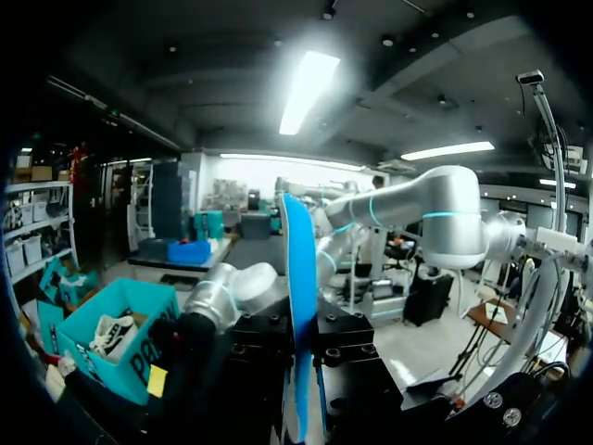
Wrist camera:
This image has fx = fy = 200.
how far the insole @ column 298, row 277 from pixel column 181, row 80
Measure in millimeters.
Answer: My estimate is 4022 millimeters.
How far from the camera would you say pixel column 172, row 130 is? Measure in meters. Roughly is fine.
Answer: Roughly 3.63 meters.
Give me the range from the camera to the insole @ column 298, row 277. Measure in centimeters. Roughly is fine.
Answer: Around 8 centimeters.
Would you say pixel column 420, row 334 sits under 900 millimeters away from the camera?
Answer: no
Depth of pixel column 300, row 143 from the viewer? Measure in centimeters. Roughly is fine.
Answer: Roughly 493 centimeters from the viewpoint.
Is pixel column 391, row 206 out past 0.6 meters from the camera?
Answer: no
